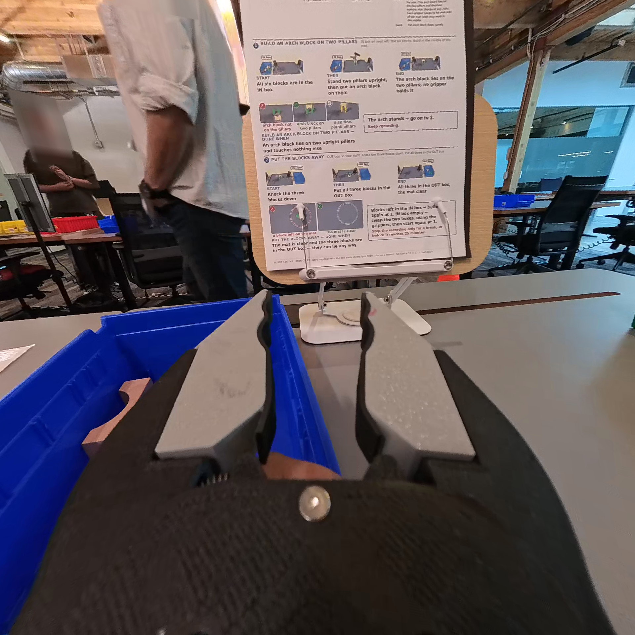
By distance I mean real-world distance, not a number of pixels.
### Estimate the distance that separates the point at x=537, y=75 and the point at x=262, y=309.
I get 692.7 cm.

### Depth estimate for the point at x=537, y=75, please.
441.5 cm.

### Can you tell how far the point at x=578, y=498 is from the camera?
The camera is 20.8 cm from the point at x=578, y=498.

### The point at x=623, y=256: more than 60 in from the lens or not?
Yep.

